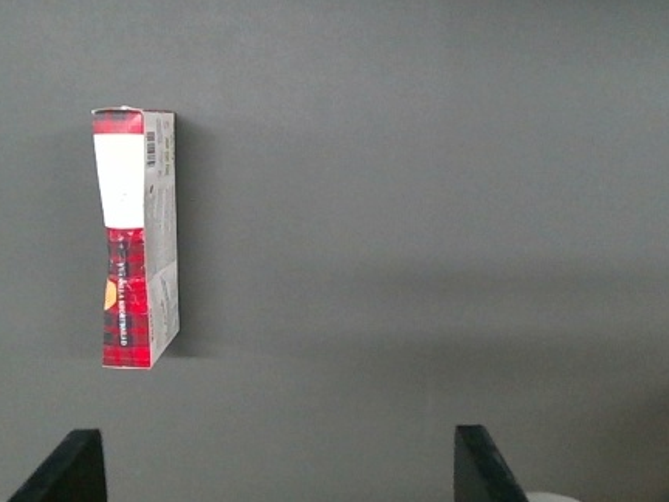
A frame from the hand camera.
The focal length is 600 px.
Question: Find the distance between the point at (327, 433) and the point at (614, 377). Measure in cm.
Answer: 28.1

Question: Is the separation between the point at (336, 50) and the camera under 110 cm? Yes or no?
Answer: Yes.

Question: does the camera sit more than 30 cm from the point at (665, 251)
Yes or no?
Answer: Yes.

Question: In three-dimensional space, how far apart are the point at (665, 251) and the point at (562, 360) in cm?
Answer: 13.7

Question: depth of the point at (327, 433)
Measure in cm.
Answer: 58.6

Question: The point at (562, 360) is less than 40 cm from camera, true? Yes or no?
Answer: No.

